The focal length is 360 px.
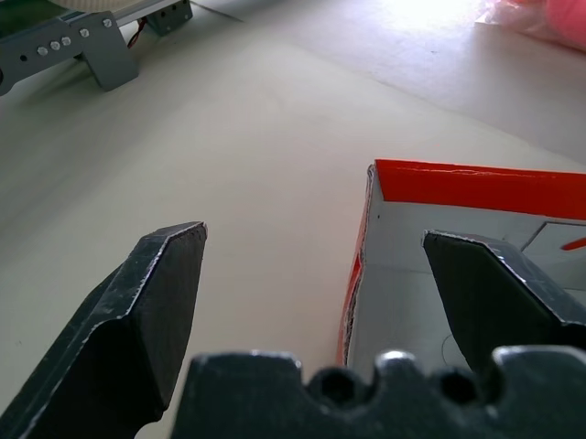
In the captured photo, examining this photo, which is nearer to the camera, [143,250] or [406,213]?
[143,250]

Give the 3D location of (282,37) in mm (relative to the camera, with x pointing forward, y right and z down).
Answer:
(395, -7, -200)

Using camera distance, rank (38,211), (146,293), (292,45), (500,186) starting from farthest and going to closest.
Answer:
(292,45)
(38,211)
(500,186)
(146,293)

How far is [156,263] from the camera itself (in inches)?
2.71

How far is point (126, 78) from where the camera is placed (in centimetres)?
35.8

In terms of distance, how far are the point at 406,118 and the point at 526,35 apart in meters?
0.181

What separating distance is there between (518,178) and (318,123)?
178 mm

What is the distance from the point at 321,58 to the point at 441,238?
0.315m

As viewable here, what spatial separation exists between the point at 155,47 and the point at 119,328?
42.0cm

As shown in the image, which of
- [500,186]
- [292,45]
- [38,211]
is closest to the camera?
[500,186]

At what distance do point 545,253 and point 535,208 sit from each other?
0.031 metres

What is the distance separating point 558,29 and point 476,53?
0.225 ft

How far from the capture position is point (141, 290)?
6.3 centimetres

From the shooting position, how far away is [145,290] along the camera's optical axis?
6.3 centimetres

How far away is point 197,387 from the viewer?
0.153ft

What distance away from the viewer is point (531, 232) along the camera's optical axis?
169 millimetres

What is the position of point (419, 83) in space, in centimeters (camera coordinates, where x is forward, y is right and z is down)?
(32.4, 11.8, -12.2)

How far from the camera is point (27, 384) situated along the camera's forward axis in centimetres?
5.4

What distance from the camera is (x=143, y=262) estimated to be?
69 millimetres

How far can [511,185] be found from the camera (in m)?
0.154

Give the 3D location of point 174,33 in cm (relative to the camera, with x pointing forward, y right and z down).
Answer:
(41.8, -13.3, -21.6)

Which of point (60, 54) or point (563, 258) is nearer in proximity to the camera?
point (563, 258)

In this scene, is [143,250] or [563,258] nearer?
[143,250]
